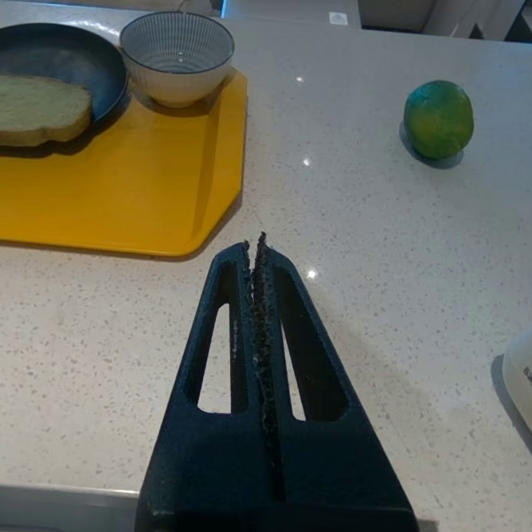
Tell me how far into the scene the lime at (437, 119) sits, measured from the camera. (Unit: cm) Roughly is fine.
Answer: About 48 centimeters
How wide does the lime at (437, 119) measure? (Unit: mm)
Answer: About 61 millimeters
